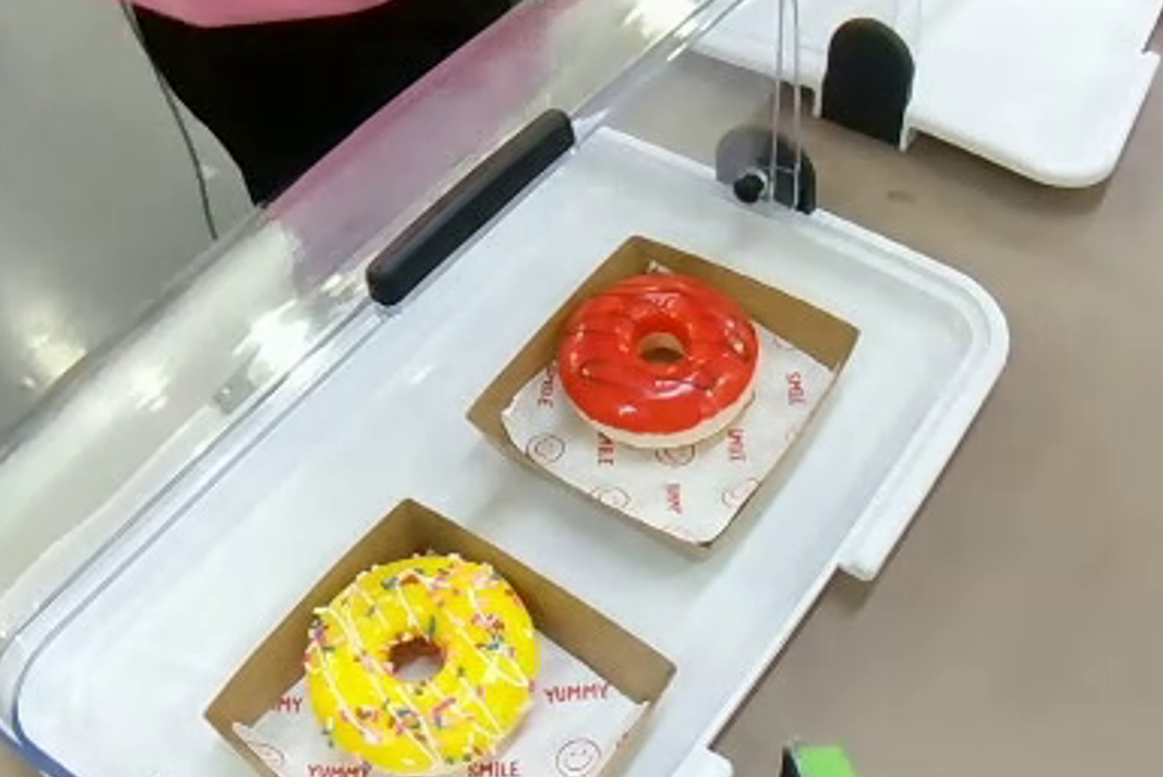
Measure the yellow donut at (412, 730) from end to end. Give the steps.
Real span ≈ 9.1 cm
Edge pixels: (306, 666), (536, 666)
Apparent span = 536 − 306 = 230 px
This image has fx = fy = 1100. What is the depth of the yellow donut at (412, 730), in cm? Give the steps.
Depth = focal length × real span / apparent span = 1100 × 9.1 / 230 = 43.5 cm
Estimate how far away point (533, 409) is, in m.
0.52
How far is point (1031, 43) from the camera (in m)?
0.64
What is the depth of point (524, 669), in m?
0.42
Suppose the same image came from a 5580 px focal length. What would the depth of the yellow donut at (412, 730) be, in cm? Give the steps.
Depth = focal length × real span / apparent span = 5580 × 9.1 / 230 = 220.8 cm
